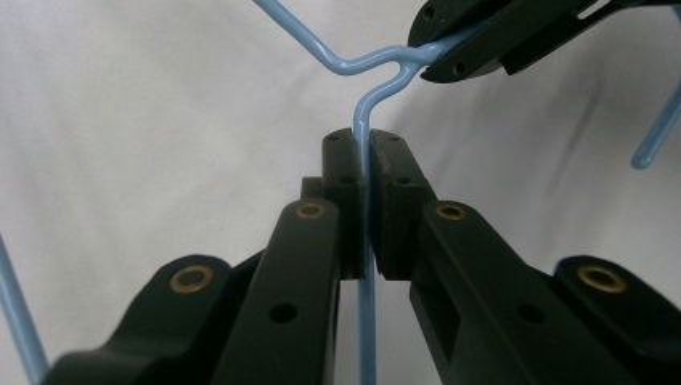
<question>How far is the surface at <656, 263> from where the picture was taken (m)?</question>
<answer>About 0.16 m</answer>
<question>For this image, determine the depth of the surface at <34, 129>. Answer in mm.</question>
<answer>About 116 mm</answer>
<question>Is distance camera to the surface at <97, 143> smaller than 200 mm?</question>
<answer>Yes</answer>
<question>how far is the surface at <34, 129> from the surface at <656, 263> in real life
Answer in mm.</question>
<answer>About 255 mm</answer>
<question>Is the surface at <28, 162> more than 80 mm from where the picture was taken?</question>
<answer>Yes</answer>
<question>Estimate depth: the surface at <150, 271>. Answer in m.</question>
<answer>About 0.12 m</answer>
